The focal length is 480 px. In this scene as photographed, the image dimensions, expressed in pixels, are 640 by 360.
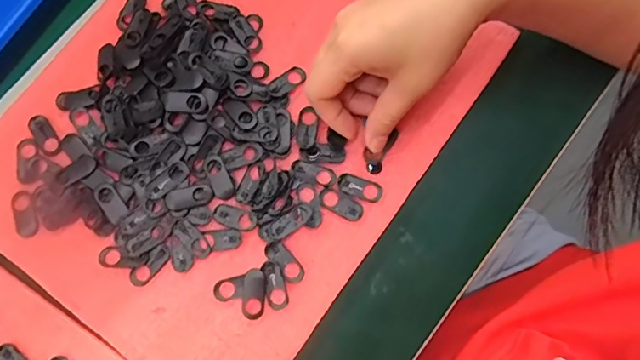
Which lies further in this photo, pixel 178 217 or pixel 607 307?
pixel 178 217

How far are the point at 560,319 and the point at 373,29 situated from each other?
0.198 meters

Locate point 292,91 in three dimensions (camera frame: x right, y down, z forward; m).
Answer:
(-0.020, -0.064, 0.345)

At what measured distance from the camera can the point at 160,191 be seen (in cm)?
32.4

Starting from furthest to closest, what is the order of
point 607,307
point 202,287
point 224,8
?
point 224,8, point 202,287, point 607,307

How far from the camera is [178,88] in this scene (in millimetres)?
329

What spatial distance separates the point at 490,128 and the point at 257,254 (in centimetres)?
20.1

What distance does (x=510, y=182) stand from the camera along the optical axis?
0.371m

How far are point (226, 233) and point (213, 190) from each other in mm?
31

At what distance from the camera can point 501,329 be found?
326mm

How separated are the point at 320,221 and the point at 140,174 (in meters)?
0.127

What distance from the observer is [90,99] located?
334 millimetres

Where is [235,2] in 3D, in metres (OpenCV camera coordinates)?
(-0.065, -0.135, 0.362)

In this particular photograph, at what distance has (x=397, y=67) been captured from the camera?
0.920 feet

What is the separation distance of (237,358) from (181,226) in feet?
0.304

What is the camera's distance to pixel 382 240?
1.083 ft

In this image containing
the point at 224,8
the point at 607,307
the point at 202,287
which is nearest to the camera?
the point at 607,307

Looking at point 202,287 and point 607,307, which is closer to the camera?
point 607,307

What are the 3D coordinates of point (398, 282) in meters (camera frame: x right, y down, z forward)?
(0.052, 0.069, 0.331)

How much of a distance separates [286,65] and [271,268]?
0.476 feet

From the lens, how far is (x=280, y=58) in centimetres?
35.2

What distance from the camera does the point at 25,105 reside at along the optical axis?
33.6 cm
